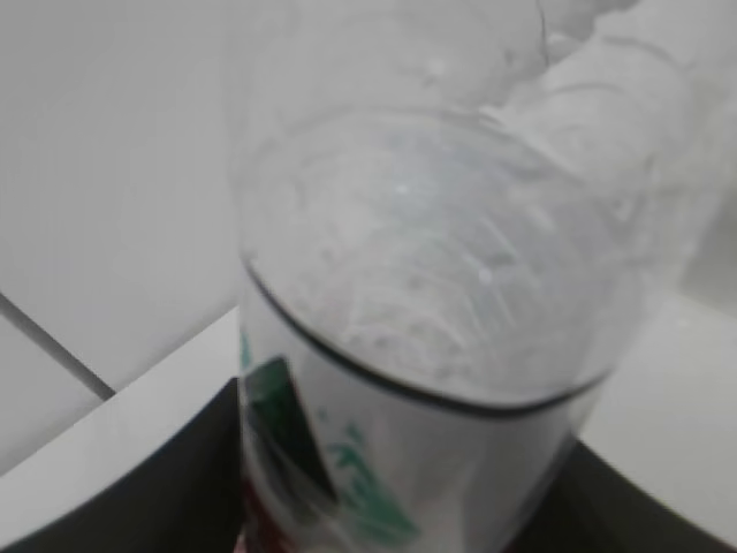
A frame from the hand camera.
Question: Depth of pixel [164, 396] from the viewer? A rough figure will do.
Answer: 35 cm

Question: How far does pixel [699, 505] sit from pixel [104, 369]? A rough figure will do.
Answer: 33 cm

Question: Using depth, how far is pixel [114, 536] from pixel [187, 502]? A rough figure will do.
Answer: 1 cm

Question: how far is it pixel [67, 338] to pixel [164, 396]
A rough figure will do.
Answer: 7 cm

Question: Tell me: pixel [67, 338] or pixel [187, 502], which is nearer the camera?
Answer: Pixel [187, 502]

